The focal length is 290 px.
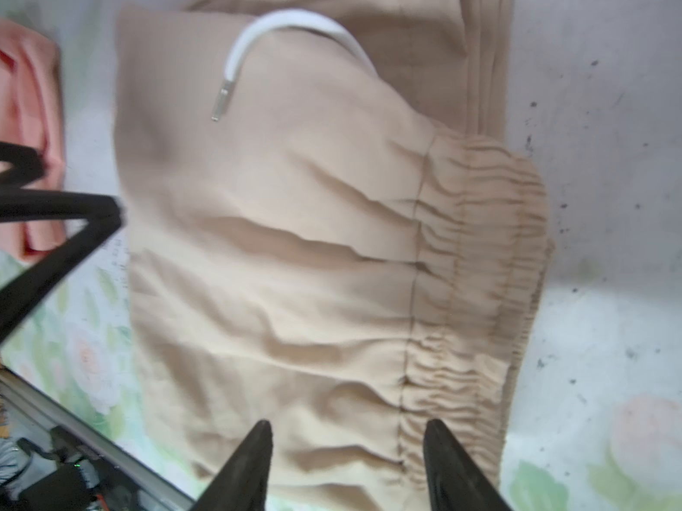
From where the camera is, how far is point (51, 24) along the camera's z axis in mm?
287

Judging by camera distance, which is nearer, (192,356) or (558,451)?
(558,451)

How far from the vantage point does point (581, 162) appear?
0.123m

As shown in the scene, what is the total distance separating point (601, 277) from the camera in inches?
4.87

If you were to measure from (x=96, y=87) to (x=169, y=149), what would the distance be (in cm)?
18.4

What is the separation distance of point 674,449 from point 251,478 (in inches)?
6.97

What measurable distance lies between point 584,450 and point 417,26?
20.3cm

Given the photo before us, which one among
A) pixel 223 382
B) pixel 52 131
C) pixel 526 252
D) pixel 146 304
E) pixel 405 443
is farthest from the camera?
pixel 52 131

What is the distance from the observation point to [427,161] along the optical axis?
10.2 centimetres

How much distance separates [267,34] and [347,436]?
0.548ft

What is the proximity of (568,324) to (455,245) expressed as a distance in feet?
0.252

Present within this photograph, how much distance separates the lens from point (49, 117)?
0.296 meters

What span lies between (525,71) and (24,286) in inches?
8.80

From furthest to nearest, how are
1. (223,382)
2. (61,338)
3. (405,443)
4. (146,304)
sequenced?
(61,338)
(146,304)
(223,382)
(405,443)

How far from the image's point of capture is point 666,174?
111 millimetres

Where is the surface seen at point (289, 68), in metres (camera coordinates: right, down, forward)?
(-0.020, -0.069, 0.119)

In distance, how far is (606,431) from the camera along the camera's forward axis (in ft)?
0.423

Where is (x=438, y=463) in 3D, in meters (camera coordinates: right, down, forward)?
(0.026, 0.052, 0.075)

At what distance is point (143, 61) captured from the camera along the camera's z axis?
0.162 meters

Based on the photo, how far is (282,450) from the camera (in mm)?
150

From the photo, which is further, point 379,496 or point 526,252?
point 379,496

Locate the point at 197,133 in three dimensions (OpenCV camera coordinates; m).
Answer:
(-0.071, -0.056, 0.150)

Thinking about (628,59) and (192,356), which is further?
(192,356)
